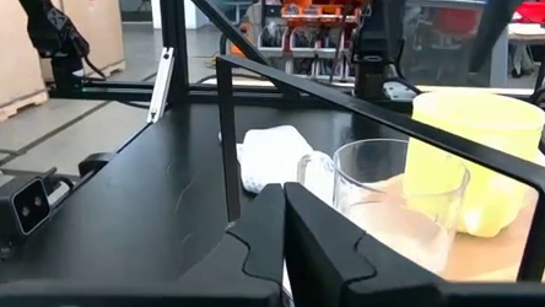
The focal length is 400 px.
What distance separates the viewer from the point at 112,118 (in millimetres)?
2980

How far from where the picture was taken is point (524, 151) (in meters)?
0.273

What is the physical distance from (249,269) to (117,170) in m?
0.469

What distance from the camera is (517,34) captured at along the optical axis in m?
2.018

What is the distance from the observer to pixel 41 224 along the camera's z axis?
14.79 inches

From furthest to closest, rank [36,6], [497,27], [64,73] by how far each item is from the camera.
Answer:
1. [64,73]
2. [36,6]
3. [497,27]

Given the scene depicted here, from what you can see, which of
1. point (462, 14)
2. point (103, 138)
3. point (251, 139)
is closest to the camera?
point (251, 139)

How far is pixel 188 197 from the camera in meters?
0.436

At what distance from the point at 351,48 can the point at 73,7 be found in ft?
10.739

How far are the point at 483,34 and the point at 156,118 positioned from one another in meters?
0.514

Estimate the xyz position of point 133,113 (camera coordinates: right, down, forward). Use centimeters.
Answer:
(-111.2, -31.7, 307.1)

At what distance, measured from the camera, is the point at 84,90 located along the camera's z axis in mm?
763

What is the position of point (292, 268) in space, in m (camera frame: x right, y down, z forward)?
(0.004, 0.026, 0.092)

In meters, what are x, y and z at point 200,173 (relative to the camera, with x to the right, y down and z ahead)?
(-0.089, 0.025, 0.486)

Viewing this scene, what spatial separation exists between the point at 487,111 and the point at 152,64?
3717 millimetres

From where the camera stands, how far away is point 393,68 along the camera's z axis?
732 millimetres

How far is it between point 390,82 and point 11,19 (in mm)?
3025

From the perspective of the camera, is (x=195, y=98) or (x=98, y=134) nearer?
(x=195, y=98)

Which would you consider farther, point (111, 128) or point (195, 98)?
point (111, 128)

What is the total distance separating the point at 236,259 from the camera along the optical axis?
0.064 meters

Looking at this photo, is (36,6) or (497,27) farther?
(36,6)

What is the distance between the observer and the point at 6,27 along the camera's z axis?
105.92 inches
